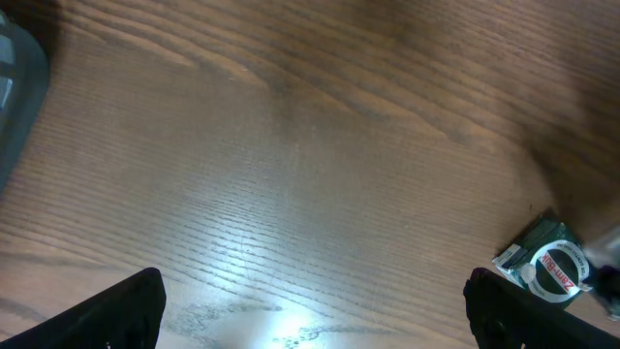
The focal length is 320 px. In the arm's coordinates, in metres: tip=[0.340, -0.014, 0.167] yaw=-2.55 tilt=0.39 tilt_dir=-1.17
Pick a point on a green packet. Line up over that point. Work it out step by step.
Green packet: at (543, 263)
Spot straight below the gripper: (293, 200)
Offset right in the image: about 0.208 m
Offset up in the image: about -0.048 m
Image right, in the arm's axes = (cos(yaw), sin(yaw)) = (cos(-2.55), sin(-2.55)) = (-0.830, -0.558)
Image up, in the arm's axes = (-sin(yaw), cos(yaw)) = (0.558, -0.830)
Move = offset right * image right + offset up * image up = 0.208 * (-0.830, -0.558) + (-0.048) * (0.558, -0.830) = (-0.199, -0.076) m
New position = tip + move = (0.340, -0.014) + (-0.199, -0.076) = (0.141, -0.090) m
Distance to move = sqrt((-0.199)^2 + (-0.076)^2) = 0.213 m
Lined up before moving (within 0.02 m)? 0.213 >= 0.02, so no
